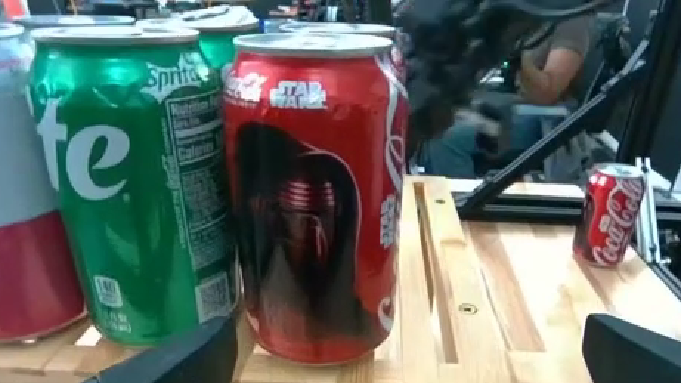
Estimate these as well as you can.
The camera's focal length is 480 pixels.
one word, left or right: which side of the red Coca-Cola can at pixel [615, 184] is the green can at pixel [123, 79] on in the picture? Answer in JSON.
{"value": "left"}
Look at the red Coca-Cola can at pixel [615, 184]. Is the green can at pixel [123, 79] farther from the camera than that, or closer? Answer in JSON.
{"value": "closer"}
